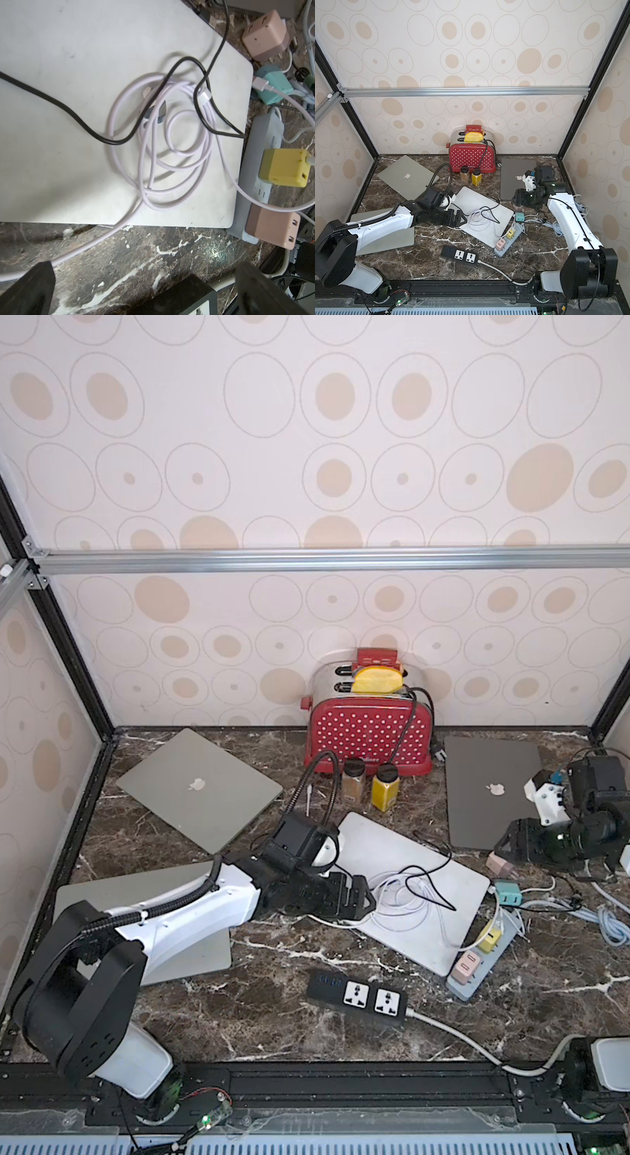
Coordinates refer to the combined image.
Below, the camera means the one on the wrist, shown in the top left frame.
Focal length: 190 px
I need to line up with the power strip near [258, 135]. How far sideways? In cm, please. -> right 16.8 centimeters
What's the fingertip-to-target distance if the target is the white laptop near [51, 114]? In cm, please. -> 11.3 centimeters
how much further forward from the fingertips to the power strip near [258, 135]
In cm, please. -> 19.7 centimeters
